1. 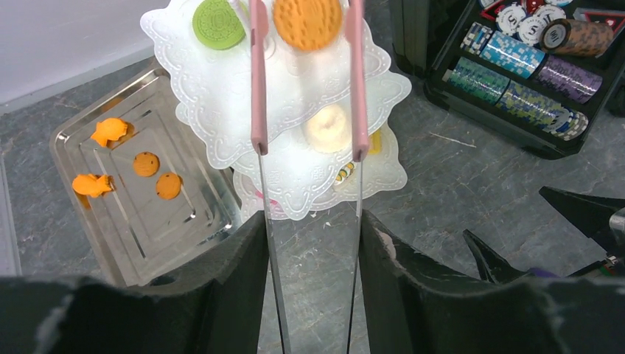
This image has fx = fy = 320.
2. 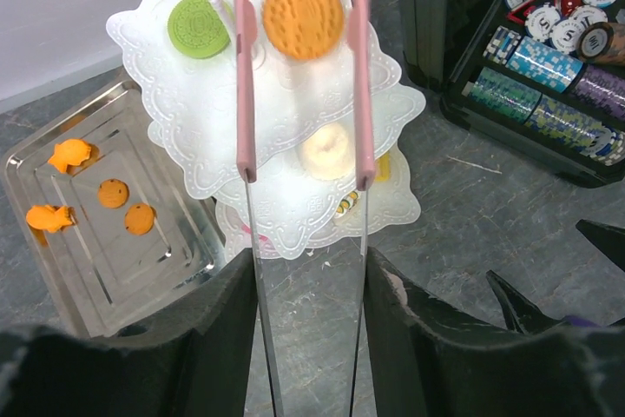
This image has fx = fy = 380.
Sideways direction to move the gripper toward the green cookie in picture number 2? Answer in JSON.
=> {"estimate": "left"}
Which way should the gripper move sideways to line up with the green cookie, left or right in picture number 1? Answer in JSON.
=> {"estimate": "left"}
